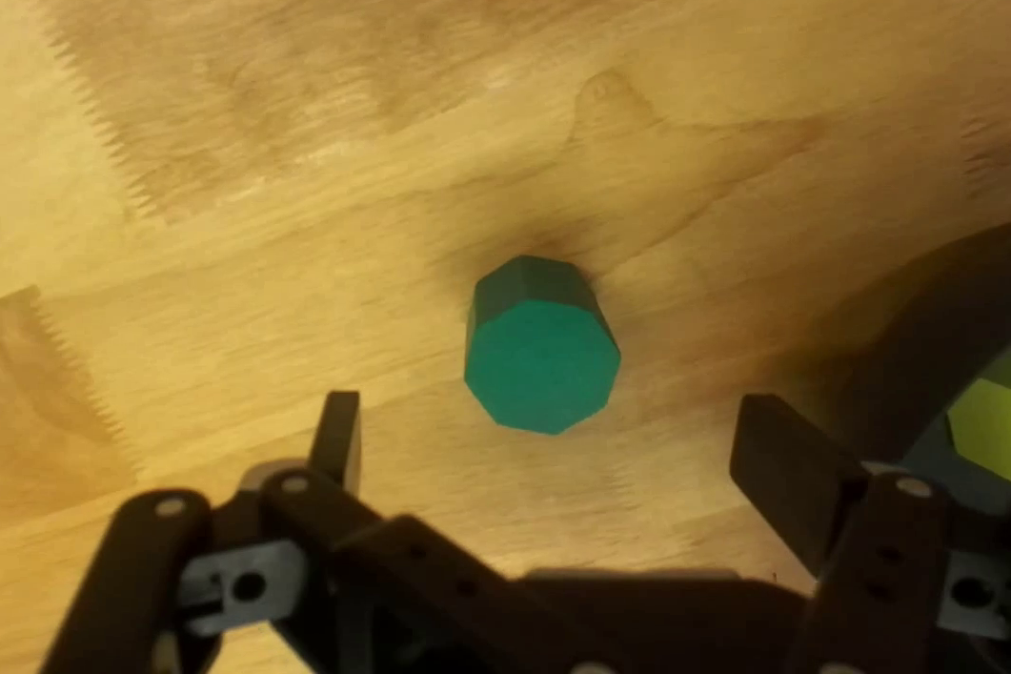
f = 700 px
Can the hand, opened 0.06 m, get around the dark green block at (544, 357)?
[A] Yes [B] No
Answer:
[A] Yes
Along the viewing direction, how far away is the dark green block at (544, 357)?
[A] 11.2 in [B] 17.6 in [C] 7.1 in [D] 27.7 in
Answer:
[C] 7.1 in
